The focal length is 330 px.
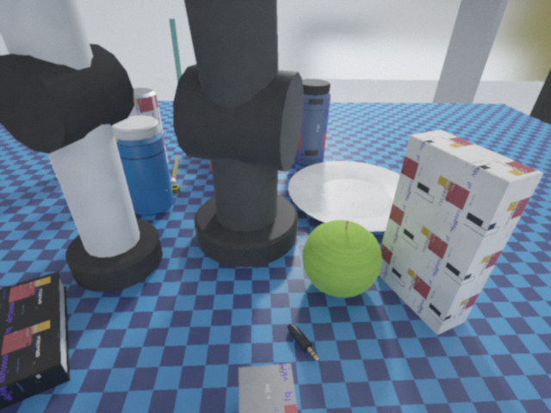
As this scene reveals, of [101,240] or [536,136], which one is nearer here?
[101,240]

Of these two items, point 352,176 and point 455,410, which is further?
point 352,176

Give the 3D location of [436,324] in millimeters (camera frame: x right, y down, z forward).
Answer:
(155, 114, 316)

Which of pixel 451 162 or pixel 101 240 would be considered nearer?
pixel 451 162

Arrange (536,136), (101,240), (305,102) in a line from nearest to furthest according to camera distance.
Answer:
1. (101,240)
2. (305,102)
3. (536,136)

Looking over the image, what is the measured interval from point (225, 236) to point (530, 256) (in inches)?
15.24

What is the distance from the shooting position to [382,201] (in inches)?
20.19

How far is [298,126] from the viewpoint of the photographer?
37.3 centimetres

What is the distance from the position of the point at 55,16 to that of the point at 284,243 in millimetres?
294

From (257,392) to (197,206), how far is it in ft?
1.042

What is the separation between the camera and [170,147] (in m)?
0.678

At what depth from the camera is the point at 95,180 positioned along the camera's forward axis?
11.92 inches

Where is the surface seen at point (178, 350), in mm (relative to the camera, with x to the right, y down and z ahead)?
(-88, 131, 299)

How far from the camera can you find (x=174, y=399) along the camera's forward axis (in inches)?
10.35

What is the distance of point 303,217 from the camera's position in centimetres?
48.0

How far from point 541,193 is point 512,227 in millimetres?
393

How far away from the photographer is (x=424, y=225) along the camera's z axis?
0.993 ft

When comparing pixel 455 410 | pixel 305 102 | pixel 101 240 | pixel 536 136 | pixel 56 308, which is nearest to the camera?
pixel 455 410

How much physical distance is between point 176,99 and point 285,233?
0.618ft

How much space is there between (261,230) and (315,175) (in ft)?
0.682

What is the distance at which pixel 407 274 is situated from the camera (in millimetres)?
338

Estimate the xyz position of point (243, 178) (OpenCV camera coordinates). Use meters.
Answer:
(-0.035, -0.030, 0.352)

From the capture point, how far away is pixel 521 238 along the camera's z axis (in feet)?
1.473
